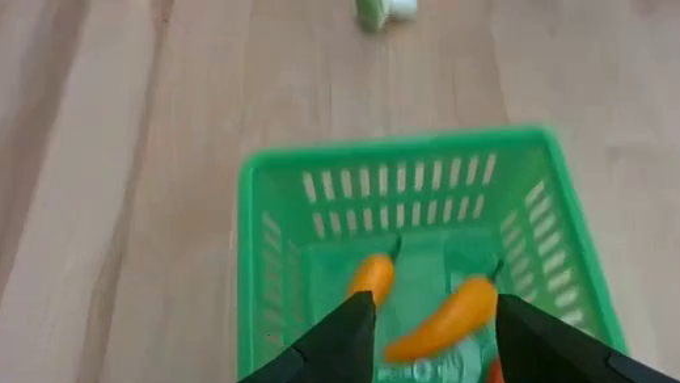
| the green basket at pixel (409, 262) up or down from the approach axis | down |
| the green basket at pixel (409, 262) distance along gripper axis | 8 centimetres |
